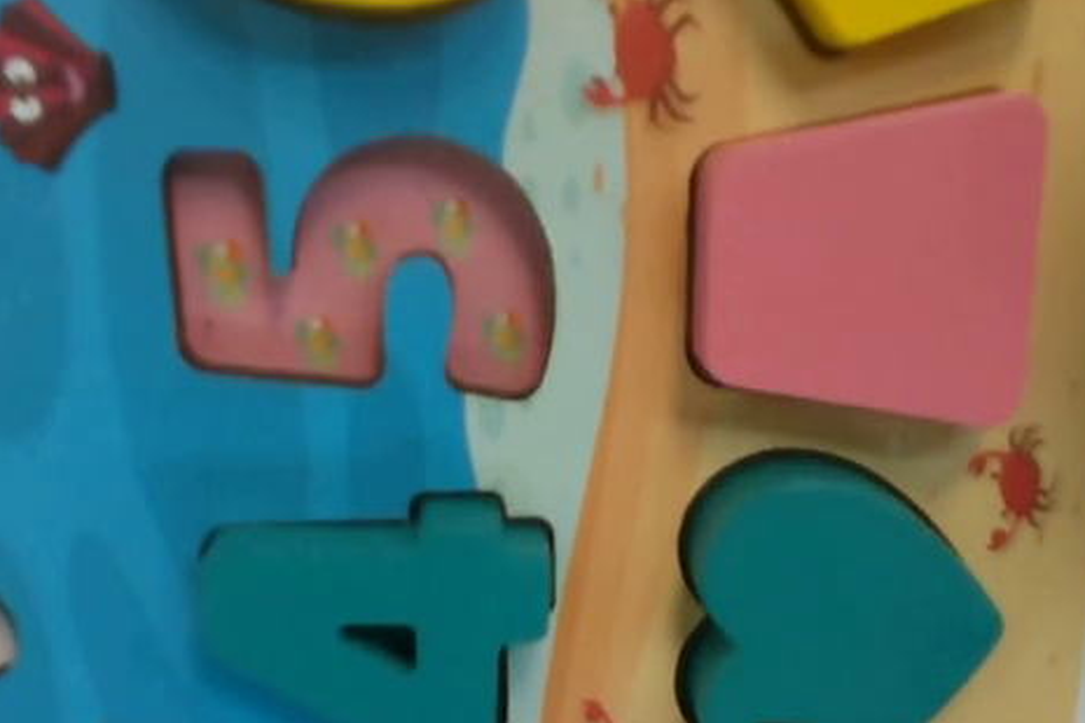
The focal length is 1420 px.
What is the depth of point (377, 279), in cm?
15.3
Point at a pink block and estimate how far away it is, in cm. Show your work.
Location: (873, 260)
Endpoints: (689, 234), (1037, 262)
Size in the image = √((1037 − 689)² + (262 − 234)²) = 349 px
Real size ≈ 3.6 cm
Distance = focal length × real size / size in the image = 1420 × 3.6 / 349 = 14.6 cm
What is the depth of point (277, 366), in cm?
15.6
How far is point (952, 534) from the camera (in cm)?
16.4
